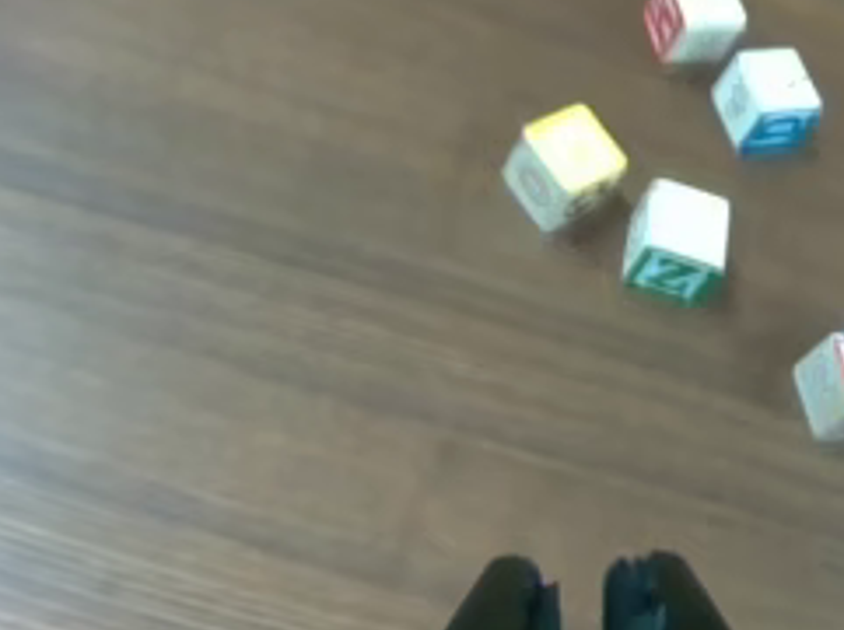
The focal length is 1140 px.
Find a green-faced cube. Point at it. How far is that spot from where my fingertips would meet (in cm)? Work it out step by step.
Where the fingertips would meet: pixel (585, 614), depth ≈ 9.5 cm
Green-faced cube: pixel (677, 232), depth ≈ 41.1 cm
Ahead = object depth - fingertip depth = 41.1 - 9.5 = 31.6 cm
Right of the fingertips ≈ 3.0 cm
Down from the fingertips ≈ -2.7 cm
Distance = √(ahead² + right² + down²) = √(31.6² + 3.0² + (-2.7)²) = 31.9 cm
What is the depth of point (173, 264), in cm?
37.4
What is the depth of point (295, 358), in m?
0.370
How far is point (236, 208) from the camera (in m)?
0.393
